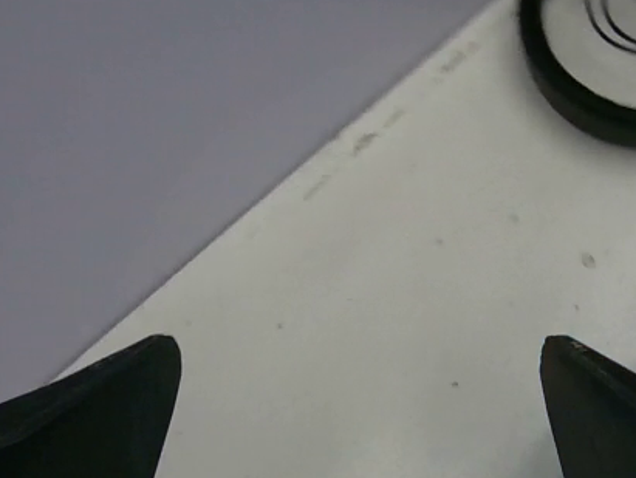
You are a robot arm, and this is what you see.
What depth does the camera see the surface at <378, 435> at? Round it. Say it as you would aloud. -> Thirteen inches.
distance from camera to the surface at <136, 25>? Round it. Say it as you would aloud. -> Ten inches.
Which is farther out, the surface at <181, 208> or the surface at <601, 331>? -> The surface at <181, 208>.
How far from the camera would you say the surface at <270, 382> is? Round it. Say it as you would aloud. -> Fourteen inches.
how far away is the surface at <378, 435> from the surface at <270, 382>
Round it. Say it as you would aloud. -> Three inches.
What depth does the camera see the surface at <571, 392> at? Round it. Say it as you would aloud. -> Five inches.
What depth would a depth sensor at the camera report for the surface at <277, 96>? Round it. Say it as you would aloud. -> Thirteen inches.
How long would a straight line from the surface at <181, 208> to the surface at <277, 96> be? Round it. Say it as you would aloud. -> Three inches.
